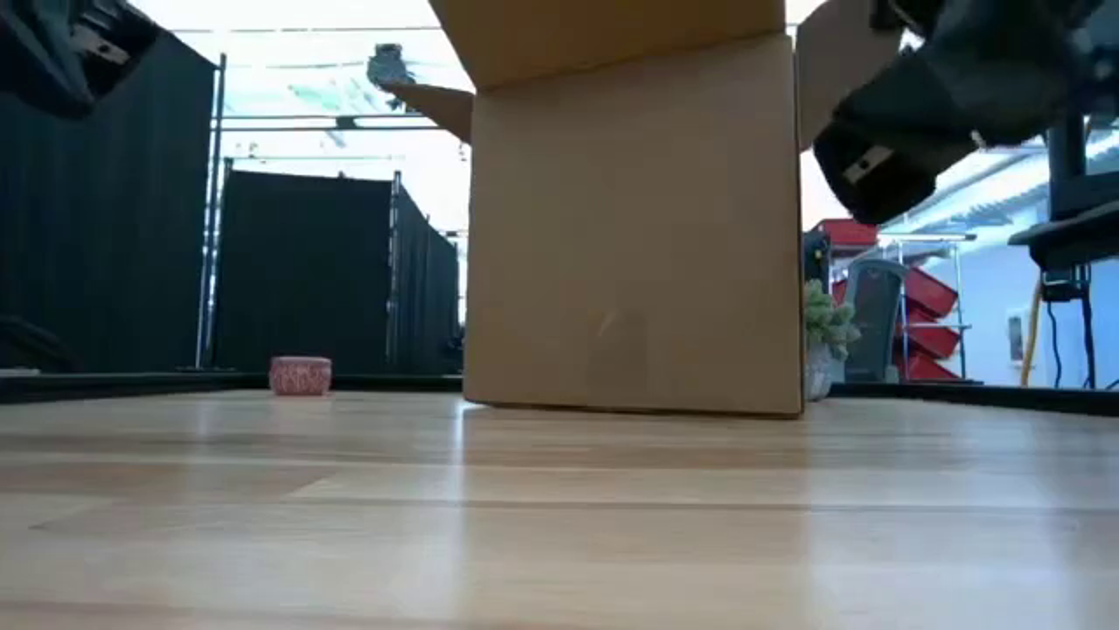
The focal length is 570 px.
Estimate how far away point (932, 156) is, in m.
0.253
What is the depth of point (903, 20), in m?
0.287
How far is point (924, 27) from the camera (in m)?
0.283
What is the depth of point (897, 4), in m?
0.285
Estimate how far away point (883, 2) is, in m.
0.287
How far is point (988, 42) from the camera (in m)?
0.230
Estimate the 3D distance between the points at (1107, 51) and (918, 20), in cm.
8.8
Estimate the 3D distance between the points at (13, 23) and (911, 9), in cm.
40.8
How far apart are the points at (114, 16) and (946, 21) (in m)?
0.430
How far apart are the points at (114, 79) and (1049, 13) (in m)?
0.467
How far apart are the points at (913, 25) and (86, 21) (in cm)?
44.2
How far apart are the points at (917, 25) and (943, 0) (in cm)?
1.5
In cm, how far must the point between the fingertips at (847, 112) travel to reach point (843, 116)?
0.2
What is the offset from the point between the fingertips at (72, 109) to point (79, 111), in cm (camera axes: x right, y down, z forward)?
0.2, 0.0, 0.1
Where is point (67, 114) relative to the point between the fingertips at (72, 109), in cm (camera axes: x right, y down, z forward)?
-0.1, 0.3, -0.2
